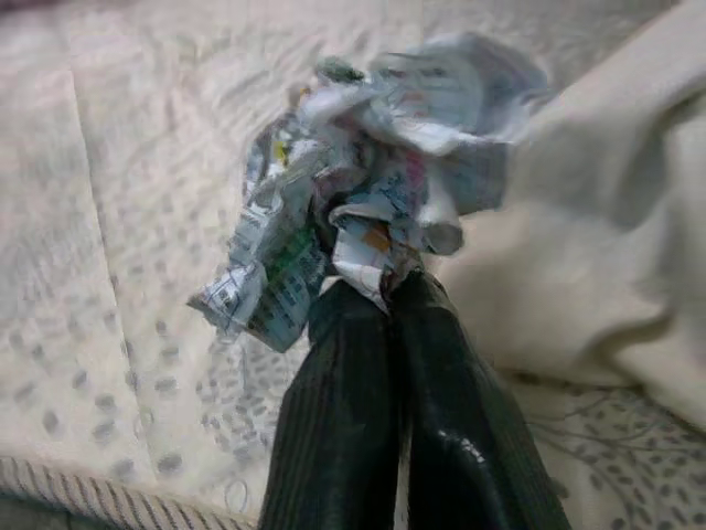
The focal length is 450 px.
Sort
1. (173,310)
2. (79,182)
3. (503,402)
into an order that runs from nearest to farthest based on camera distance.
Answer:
(503,402) → (173,310) → (79,182)

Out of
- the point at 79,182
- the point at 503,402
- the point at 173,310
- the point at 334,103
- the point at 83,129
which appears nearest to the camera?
the point at 503,402

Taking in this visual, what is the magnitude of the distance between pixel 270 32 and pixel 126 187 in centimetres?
38.9

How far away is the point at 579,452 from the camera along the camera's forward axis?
0.153m

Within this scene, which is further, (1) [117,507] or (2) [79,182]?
(2) [79,182]

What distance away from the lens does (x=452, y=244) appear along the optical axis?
8.6 cm

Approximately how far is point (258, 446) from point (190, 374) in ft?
0.151

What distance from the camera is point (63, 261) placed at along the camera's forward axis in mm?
242

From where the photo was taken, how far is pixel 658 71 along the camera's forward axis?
144 millimetres

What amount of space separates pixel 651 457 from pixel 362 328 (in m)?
0.138

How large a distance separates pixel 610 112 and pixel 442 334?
0.125 meters

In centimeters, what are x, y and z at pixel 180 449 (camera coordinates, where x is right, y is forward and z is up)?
(-6.1, 16.1, -6.7)

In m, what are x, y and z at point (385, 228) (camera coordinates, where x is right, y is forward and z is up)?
(0.007, 0.090, 0.007)

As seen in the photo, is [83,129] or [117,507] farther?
[83,129]

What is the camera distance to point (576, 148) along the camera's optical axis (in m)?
0.156

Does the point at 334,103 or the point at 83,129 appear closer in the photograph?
the point at 334,103

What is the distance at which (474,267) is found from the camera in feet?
0.587

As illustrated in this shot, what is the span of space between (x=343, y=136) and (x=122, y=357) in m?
0.156

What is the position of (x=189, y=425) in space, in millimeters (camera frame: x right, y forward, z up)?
(-61, 168, -61)

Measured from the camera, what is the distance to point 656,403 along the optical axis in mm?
160

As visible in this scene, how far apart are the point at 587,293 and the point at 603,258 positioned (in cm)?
1.4

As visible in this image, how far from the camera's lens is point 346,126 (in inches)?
3.50

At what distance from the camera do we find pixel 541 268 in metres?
0.171
